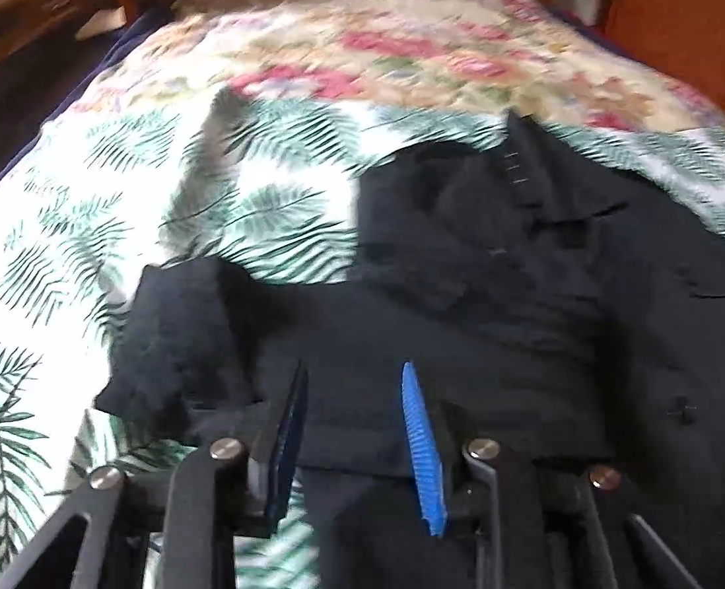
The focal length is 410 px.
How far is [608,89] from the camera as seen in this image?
0.639 m

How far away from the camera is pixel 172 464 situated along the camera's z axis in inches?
6.99

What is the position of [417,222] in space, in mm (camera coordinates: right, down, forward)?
(38, -50, 277)

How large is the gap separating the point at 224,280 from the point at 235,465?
0.156 meters

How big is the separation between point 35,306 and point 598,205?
49.0 cm

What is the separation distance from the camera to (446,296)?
0.238m

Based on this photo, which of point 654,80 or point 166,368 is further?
point 654,80

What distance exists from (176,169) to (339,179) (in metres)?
0.150

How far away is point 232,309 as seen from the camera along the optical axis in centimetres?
20.8

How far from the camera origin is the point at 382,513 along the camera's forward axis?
15.6cm

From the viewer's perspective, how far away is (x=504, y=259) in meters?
0.286

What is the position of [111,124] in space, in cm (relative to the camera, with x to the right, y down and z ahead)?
(-32.9, -21.6, 42.0)

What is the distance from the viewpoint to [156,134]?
39.6 cm

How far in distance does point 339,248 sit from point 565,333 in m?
0.170

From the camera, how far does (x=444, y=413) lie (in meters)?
0.091

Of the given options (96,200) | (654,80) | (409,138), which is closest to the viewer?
(96,200)

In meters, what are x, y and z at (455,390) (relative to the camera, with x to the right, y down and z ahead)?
(0.045, 0.048, 0.193)

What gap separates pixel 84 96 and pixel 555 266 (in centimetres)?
72.8

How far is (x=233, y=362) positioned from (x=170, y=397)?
0.039 meters

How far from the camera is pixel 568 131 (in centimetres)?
48.5

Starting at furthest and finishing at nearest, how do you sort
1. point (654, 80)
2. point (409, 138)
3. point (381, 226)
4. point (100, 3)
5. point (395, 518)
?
point (100, 3), point (654, 80), point (409, 138), point (381, 226), point (395, 518)

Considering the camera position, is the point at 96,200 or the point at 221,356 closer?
the point at 221,356

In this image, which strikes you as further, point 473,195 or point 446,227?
point 473,195
